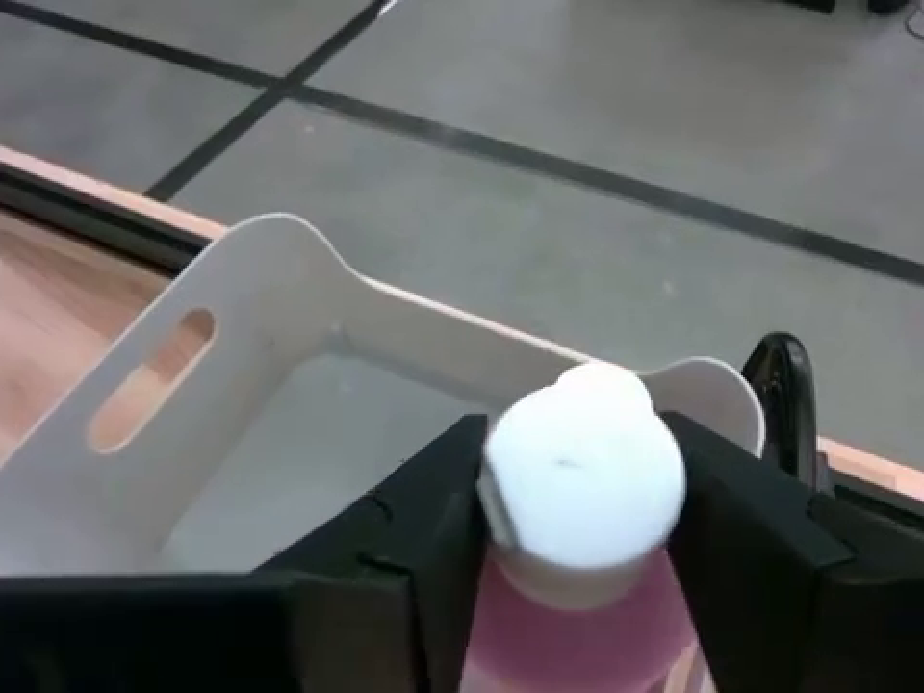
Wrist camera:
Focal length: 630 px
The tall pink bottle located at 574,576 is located 31 millimetres from the end effector's fingertips.
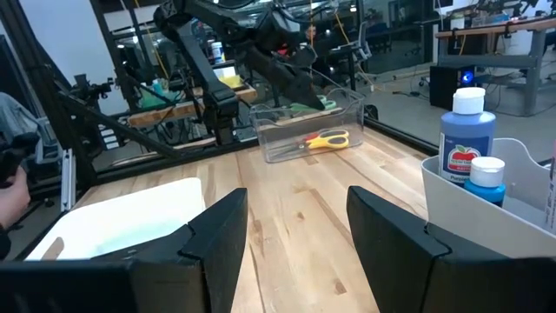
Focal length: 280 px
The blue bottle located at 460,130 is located 263 millimetres from the end effector's fingertips.
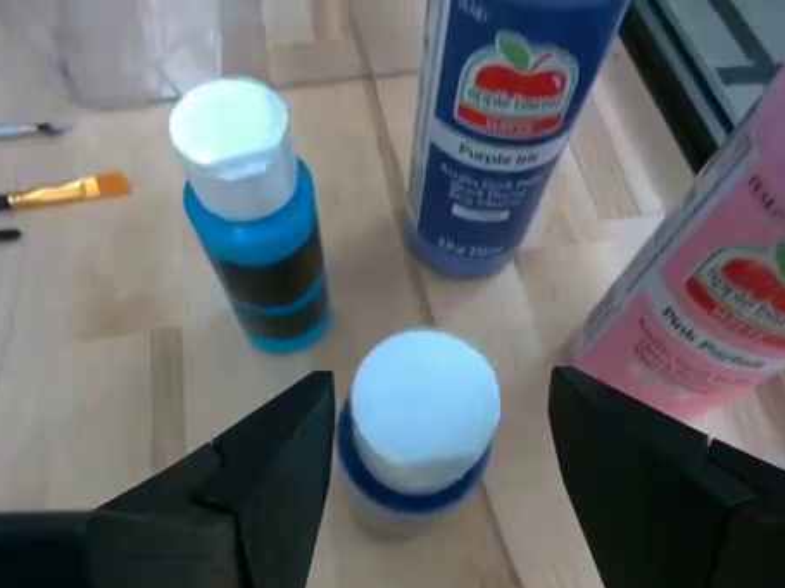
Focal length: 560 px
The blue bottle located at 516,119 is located 79 millimetres from the end effector's fingertips.
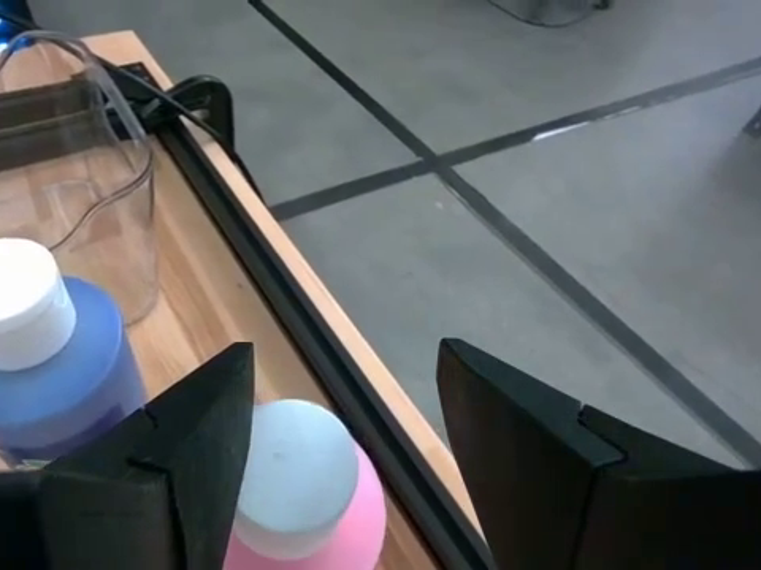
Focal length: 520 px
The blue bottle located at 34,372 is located 85 millimetres from the end effector's fingertips.
